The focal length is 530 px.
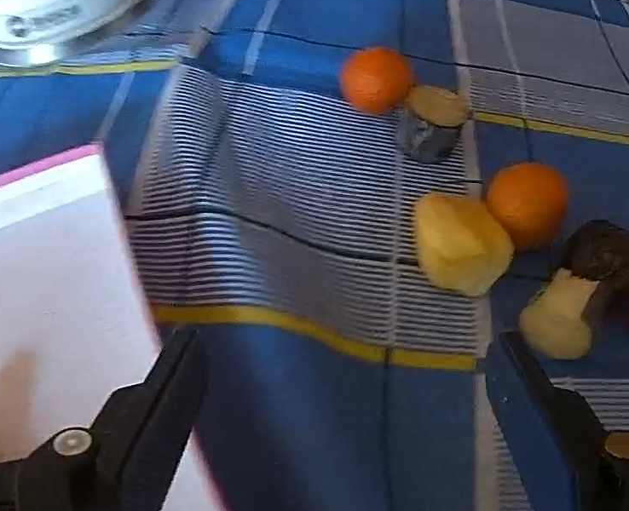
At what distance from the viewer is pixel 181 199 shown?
0.235 metres

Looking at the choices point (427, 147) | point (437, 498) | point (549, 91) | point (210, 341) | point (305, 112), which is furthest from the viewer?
point (549, 91)

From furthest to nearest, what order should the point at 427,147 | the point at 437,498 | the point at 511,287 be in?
the point at 427,147
the point at 511,287
the point at 437,498

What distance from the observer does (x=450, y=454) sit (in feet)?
0.609

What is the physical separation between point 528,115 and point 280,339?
0.689 ft

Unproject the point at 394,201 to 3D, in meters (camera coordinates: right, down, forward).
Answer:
(0.039, -0.026, 0.254)

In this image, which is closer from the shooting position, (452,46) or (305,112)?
(305,112)

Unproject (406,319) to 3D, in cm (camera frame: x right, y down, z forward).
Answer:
(3.9, 2.8, 21.9)

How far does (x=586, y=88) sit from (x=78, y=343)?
1.116ft

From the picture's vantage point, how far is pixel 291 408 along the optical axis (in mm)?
182

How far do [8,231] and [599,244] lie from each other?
0.939ft

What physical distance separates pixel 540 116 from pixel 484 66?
5.3 centimetres

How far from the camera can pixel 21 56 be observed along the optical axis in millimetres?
313

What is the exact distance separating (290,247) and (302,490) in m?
0.104

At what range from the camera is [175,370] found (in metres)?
0.098

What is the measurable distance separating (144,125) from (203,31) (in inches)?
3.64

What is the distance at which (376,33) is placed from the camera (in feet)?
1.084

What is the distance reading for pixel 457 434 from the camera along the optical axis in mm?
190

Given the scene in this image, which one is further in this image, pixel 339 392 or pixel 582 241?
pixel 582 241

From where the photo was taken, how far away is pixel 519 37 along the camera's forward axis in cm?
33.9

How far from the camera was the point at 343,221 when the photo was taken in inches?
9.64

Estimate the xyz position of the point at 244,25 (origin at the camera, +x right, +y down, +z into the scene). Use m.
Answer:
(-0.049, -0.153, 0.326)

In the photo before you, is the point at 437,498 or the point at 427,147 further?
the point at 427,147
